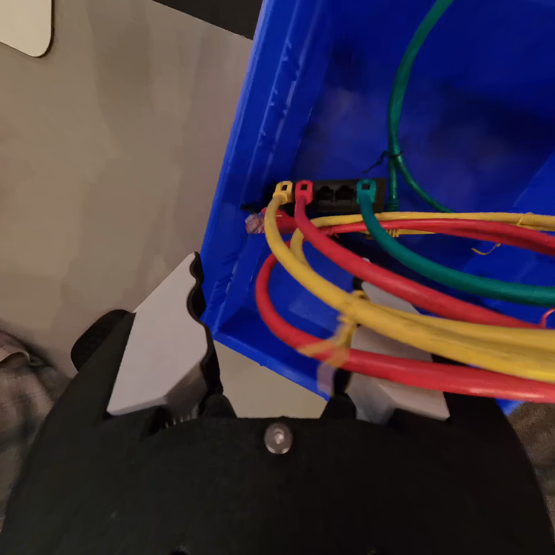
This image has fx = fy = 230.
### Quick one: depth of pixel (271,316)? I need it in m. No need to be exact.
0.09 m

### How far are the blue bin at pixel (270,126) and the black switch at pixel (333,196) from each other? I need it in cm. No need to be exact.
6 cm

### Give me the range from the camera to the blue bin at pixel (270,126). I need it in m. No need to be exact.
0.16 m

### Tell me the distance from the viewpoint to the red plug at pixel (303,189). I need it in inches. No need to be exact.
6 in

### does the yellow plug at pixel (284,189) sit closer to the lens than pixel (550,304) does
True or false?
false

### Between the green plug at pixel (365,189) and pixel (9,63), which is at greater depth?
pixel (9,63)

